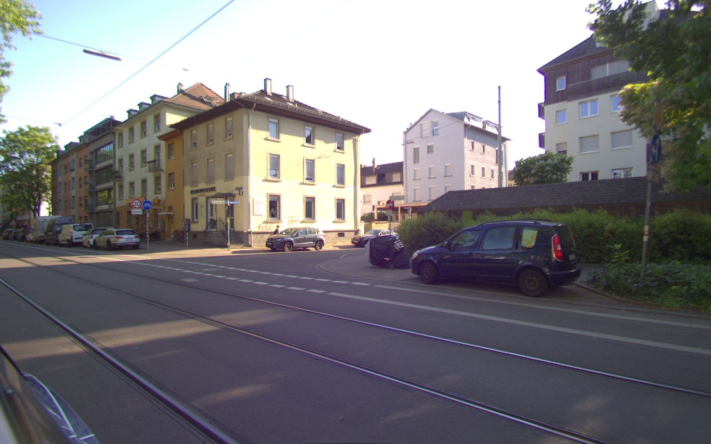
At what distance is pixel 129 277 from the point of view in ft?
37.4

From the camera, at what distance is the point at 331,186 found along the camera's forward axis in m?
31.5

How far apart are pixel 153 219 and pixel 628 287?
40123mm

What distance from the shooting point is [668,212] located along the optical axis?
11571 millimetres

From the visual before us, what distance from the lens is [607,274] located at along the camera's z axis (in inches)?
374

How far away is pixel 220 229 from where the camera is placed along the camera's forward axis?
2793 centimetres

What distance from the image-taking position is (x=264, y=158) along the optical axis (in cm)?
2703

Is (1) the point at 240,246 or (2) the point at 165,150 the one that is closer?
(1) the point at 240,246

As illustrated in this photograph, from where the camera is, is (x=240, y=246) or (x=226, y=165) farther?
(x=226, y=165)

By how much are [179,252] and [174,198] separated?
541 inches

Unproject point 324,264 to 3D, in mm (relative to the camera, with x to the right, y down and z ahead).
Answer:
(-1107, 1869, 16283)

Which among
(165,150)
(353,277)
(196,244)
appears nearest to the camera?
(353,277)

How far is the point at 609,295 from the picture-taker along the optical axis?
24.9 feet

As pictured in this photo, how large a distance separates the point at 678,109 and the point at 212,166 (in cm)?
2685

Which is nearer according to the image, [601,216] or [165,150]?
[601,216]

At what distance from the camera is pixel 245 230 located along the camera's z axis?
26.0 meters

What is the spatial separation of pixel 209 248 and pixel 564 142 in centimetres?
3036

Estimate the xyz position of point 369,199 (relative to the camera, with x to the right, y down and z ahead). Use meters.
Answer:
(2.96, -3.14, 57.25)

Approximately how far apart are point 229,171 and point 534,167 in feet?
73.7

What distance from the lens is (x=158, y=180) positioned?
37.9 metres

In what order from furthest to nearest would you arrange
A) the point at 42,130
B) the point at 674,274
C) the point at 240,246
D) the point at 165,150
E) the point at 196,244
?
the point at 42,130
the point at 165,150
the point at 196,244
the point at 240,246
the point at 674,274

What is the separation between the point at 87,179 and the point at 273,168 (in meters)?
40.2

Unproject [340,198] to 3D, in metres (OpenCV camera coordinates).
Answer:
(-0.83, -1.85, 32.14)
